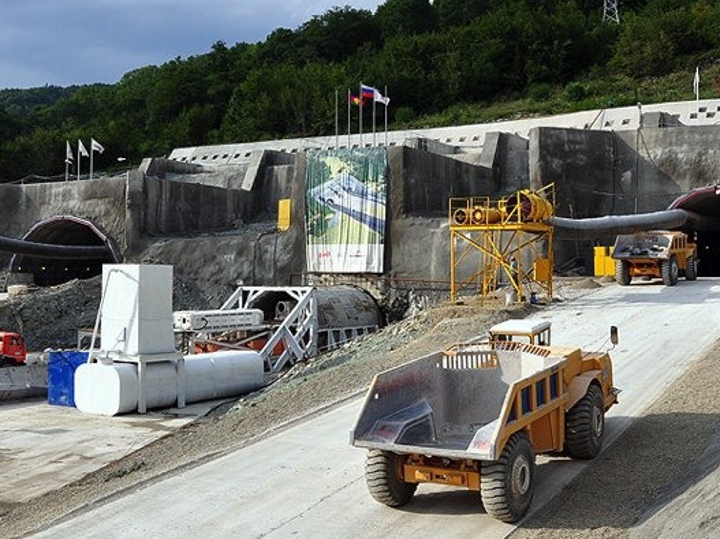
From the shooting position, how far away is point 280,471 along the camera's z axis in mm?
13758

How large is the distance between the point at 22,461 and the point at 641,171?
104 feet

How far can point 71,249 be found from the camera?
47.2 meters

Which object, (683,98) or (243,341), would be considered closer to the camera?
(243,341)

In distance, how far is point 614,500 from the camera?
38.2ft

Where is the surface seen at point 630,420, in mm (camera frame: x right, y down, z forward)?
(4173, 2336, 15386)

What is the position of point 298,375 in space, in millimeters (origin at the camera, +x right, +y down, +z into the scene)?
(-1530, 2620, 24002)

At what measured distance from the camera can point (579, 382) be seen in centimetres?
1312

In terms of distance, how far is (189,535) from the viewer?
36.9ft

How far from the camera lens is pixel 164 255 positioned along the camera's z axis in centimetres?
4515

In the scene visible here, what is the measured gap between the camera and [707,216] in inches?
1796

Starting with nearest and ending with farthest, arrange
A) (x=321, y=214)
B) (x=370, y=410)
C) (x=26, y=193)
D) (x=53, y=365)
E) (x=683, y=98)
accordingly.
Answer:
(x=370, y=410), (x=53, y=365), (x=321, y=214), (x=26, y=193), (x=683, y=98)

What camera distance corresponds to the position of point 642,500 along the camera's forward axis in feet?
38.0

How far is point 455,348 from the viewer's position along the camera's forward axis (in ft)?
44.5

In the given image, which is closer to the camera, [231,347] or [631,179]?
[231,347]

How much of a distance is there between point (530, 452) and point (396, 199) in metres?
29.8

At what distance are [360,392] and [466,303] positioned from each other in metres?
13.2

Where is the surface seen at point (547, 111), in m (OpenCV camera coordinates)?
(14.56, -12.40, 75.95)

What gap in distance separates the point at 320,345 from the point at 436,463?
21.3 meters

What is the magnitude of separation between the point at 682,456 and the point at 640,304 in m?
16.2

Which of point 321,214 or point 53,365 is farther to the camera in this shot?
point 321,214

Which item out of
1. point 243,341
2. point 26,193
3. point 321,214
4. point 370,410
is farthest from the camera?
point 26,193

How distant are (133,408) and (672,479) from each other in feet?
45.2
